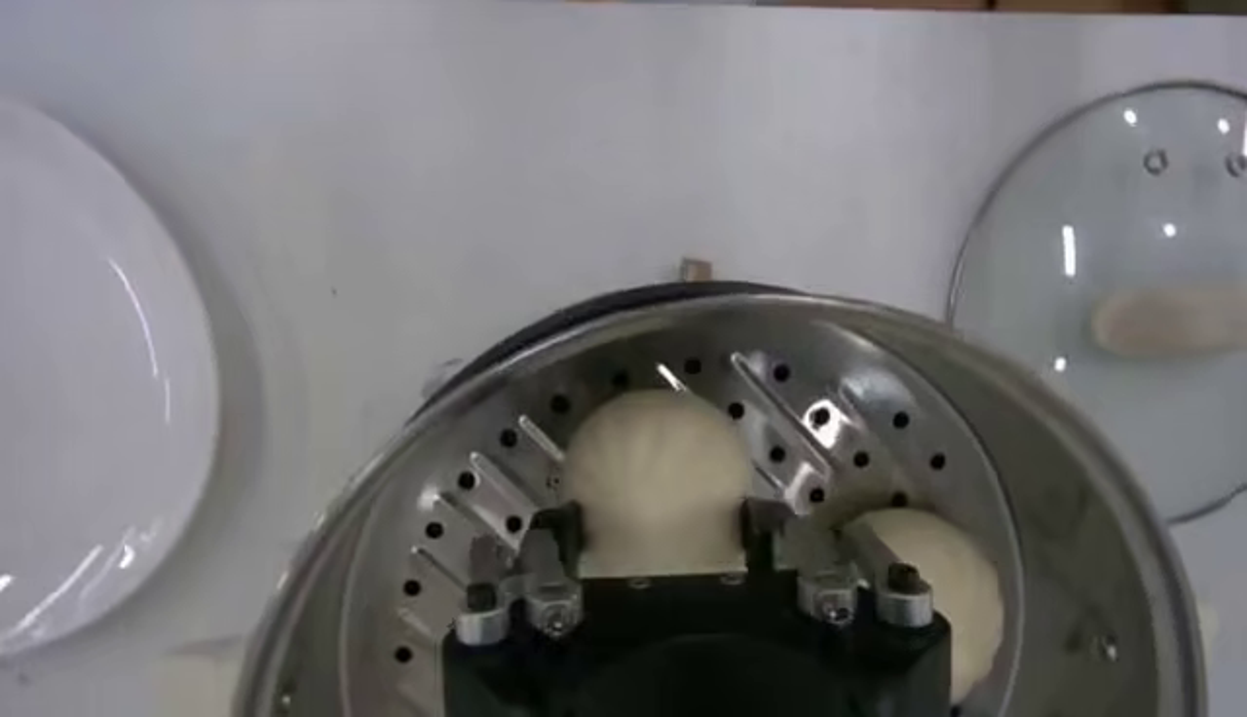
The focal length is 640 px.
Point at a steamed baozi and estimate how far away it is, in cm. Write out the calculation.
Position in the image: (653, 456)
Edge pixels: (565, 487), (751, 477)
Apparent size = sqrt((751 - 565)^2 + (487 - 477)^2) = 186 px
Actual size ≈ 6.7 cm
Distance from the camera = focal length * actual size / apparent size = 640 * 6.7 / 186 = 23.1 cm
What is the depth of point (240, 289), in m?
0.364
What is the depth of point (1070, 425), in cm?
20.4
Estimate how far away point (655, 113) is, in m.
0.376
